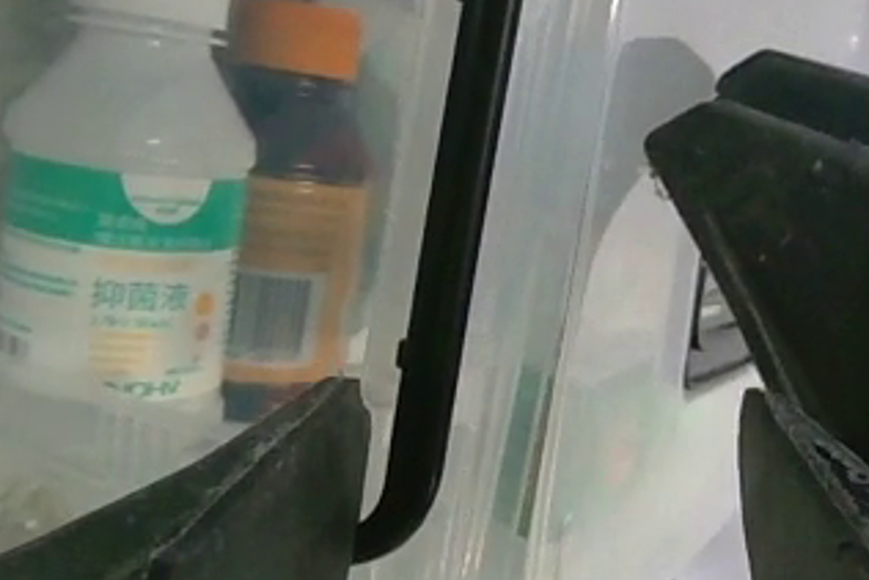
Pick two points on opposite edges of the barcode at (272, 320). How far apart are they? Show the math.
True size ≈ 2.1 cm
Edges: (269, 365), (277, 274)
Size in the image = √((277 - 269)² + (365 - 274)²) = 91 px
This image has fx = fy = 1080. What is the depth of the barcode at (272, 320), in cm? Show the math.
Distance from the camera = focal length × true size / size in the image = 1080 × 2.1 / 91 = 24.9 cm
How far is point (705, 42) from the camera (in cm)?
19.1
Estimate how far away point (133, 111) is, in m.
0.199
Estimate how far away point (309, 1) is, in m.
0.250
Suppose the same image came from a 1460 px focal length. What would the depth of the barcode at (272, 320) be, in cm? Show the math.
Distance from the camera = focal length × true size / size in the image = 1460 × 2.1 / 91 = 33.7 cm
